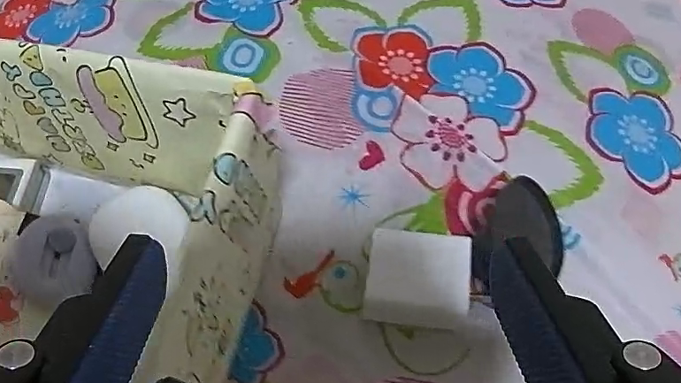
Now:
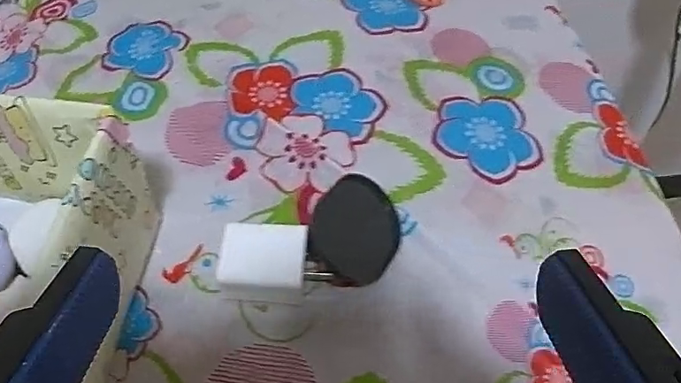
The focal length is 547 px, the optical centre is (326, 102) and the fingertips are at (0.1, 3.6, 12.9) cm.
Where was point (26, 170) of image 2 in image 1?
[114, 148]
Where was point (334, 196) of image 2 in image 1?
[501, 202]
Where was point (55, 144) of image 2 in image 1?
[162, 121]
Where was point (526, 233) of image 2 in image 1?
out of view
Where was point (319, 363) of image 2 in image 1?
out of view
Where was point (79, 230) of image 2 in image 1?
[210, 249]
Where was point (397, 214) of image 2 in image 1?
[559, 224]
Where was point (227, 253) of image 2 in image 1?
[376, 267]
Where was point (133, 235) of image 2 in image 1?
[258, 243]
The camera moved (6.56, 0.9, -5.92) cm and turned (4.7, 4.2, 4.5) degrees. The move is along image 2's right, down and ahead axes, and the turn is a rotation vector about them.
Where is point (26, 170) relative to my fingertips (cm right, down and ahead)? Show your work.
Same point in image 1: (114, 148)
Lens distortion: too large to triangulate
Estimated depth ≈ 28.9 cm
Right of the camera ≈ -17.9 cm
Down from the camera ≈ 4.0 cm
From the fingertips = (right, down, depth) - fingertips = (-17.9, 4.0, 28.9) - (0.1, 3.6, 12.9) = (-18.0, 0.4, 16.0) cm
Would the fingertips close on that exact spot? no
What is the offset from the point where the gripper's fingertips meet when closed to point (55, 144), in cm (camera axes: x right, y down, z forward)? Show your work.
Same point in image 1: (162, 121)
Lens distortion: too large to triangulate
Estimated depth ≈ 27.3 cm
Right of the camera ≈ -14.9 cm
Down from the camera ≈ 2.3 cm
From the fingertips = (right, down, depth) - fingertips = (-14.9, 2.3, 27.3) - (0.1, 3.6, 12.9) = (-15.0, -1.3, 14.4) cm
Would the fingertips close on that exact spot? no
